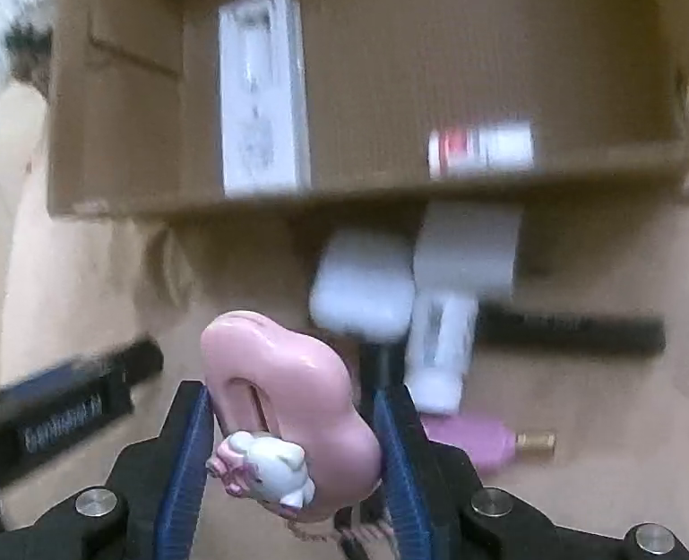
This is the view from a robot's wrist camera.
1. Could you estimate how far the black comb near 569,331 is from the camera?
20.9 cm
2. Could you estimate how far the point at 275,32 is from the camera?
27.8 cm
3. Could you estimate how far the point at 262,446 is from the camera?
10.4 cm
